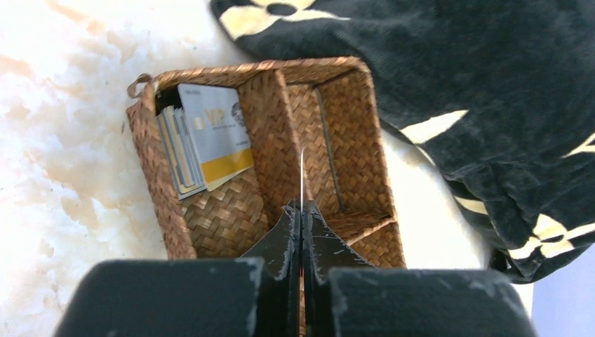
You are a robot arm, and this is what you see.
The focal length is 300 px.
Question: What's the camera's distance to the spot at column 496, row 196, in centimetres? A rough figure will do.
Answer: 41

Question: What's the depth of the spot at column 137, row 127 in this frame, in centimetres? A rough figure will do.
Answer: 21

Question: Say whether the spot at column 271, row 159 sits closer to the lens than the spot at column 318, row 109 does. Answer yes or no.
Answer: yes

